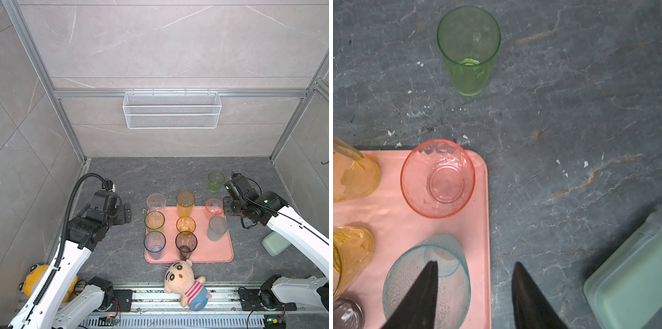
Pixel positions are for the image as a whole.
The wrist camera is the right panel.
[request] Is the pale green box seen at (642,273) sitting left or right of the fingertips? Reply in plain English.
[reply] In this image, the pale green box seen at (642,273) sits on the gripper's right.
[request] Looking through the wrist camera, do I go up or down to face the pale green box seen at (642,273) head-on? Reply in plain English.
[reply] In this camera frame, the fingers aim at the pale green box seen at (642,273) once they move down.
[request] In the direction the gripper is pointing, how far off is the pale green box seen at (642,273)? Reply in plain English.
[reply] The forward distance from the fingertips along the gripper's axis to the pale green box seen at (642,273) is 9 cm.
